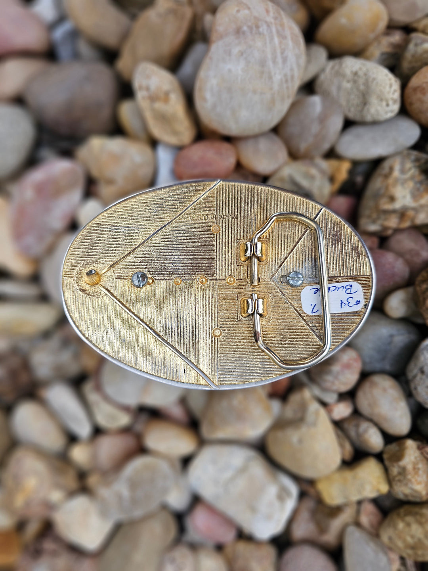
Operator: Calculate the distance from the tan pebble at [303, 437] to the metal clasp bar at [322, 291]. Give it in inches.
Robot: 2.0 in
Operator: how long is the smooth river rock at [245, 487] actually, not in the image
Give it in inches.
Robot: 1.5 in
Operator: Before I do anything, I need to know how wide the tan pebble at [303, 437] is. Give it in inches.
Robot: 0.9 in
